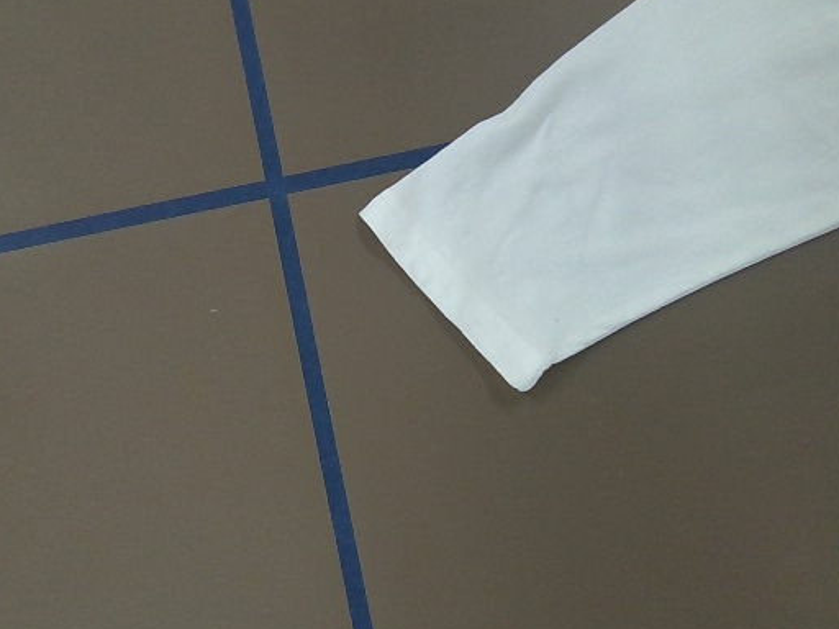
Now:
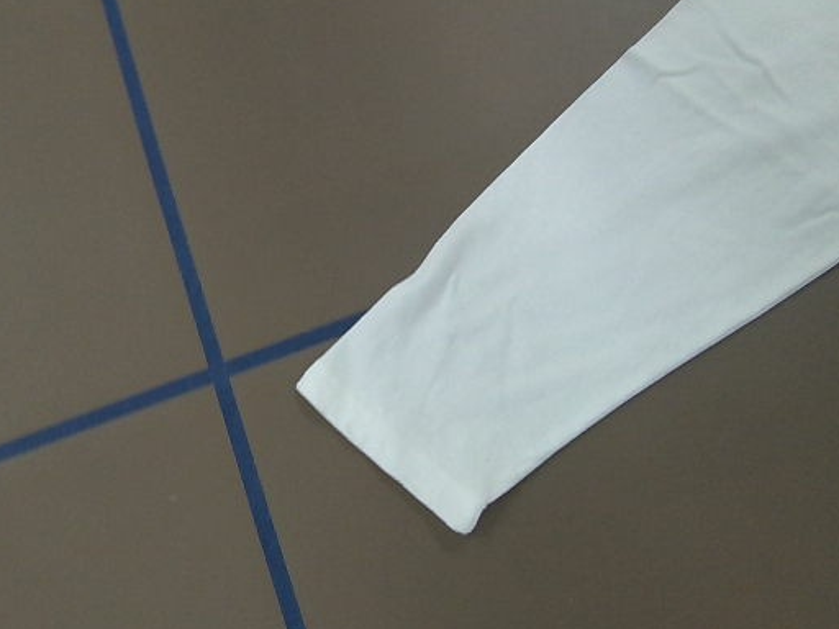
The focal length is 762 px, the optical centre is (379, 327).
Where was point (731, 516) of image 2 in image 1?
[806, 417]
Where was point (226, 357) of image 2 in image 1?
[287, 174]
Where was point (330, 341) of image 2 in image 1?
[401, 172]
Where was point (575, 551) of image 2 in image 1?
[635, 429]
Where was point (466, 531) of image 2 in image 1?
[523, 388]
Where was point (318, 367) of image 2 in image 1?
[387, 197]
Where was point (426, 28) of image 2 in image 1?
out of view
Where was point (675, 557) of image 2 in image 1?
[740, 450]
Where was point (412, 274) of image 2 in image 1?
[502, 111]
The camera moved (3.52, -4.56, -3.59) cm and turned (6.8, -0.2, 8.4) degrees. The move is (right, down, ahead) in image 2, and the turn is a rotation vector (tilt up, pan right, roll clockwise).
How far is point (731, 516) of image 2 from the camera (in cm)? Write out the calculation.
Match in image 1: (806, 417)
Lens distortion: small
With the camera's turn undone = (806, 417) rotated by (-6.8, 0.2, -8.4) degrees = (832, 445)
Shift in x = 832 - 731 = 101 px
Pixels from centre = 832 - 379 = 453 px
Depth = (focal length * move right - pixels from centre * move ahead) / shift = (762 * 3.52 - 453 * (-3.59)) / 101 = (2682.24 - (-1626.27)) / 101 = 4308.51 / 101 = 42.7 cm
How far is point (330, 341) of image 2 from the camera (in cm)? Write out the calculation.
Match in image 1: (401, 172)
Lens distortion: small
With the camera's turn undone = (401, 172) rotated by (-6.8, 0.2, -8.4) degrees = (387, 262)
Shift in y = 262 - 341 = -79 px
Pixels from centre = 262 - 327 = -65 px
Depth = (focal length * move down - pixels from centre * move ahead) / shift = (762 * (-4.56) - (-65) * (-3.59)) / (-79) = (-3474.72 - 233.35) / (-79) = -3708.07 / (-79) = 46.9 cm
